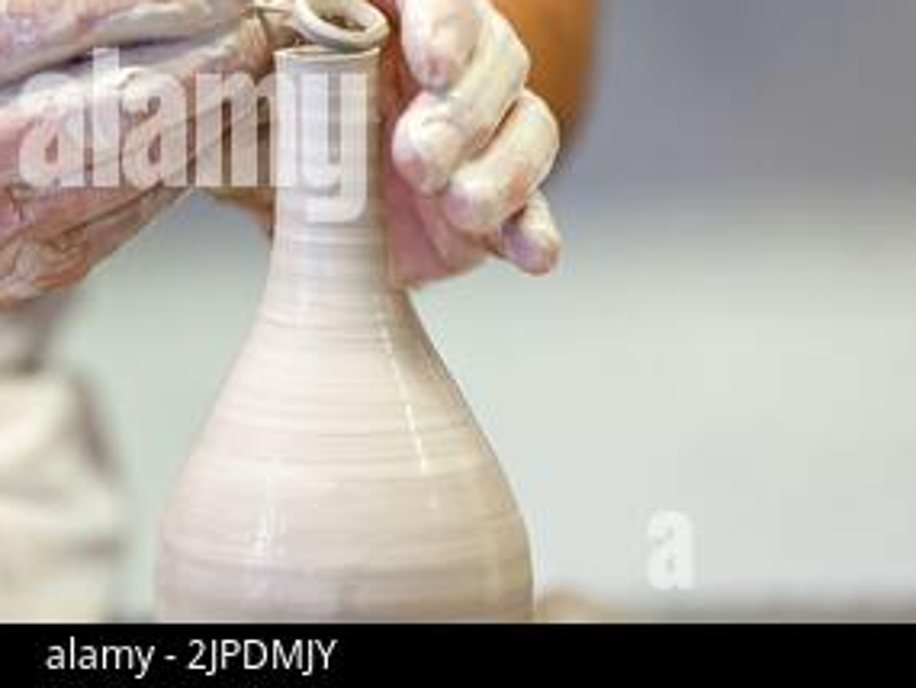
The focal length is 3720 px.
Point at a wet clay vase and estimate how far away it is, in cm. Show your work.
Position in the image: (339, 419)
Opposite edges: (313, 46), (351, 618)
Span in pixels = sqrt((351 - 313)^2 + (618 - 46)^2) = 573 px
Physical span ≈ 15.5 cm
Distance = focal length * physical span / span in pixels = 3720 * 15.5 / 573 = 100.6 cm
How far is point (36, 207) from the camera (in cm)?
101.9
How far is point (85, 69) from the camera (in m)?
0.995
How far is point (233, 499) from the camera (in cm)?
100.2
